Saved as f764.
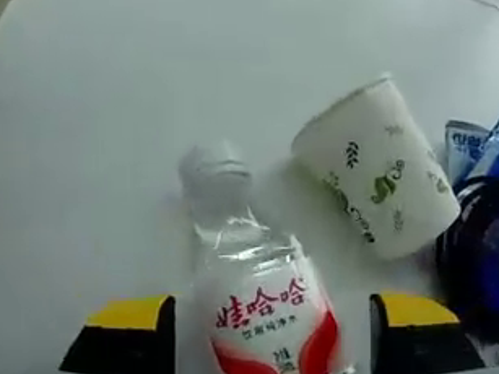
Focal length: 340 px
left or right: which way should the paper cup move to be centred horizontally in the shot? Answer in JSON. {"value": "left"}
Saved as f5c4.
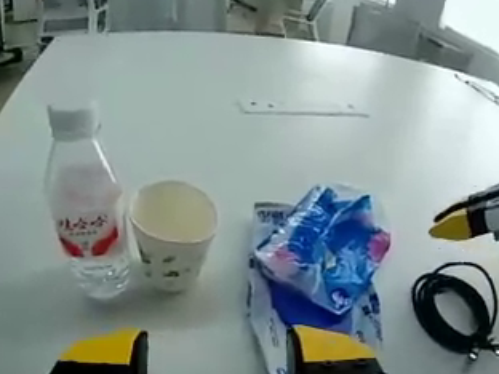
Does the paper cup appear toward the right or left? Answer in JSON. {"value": "left"}
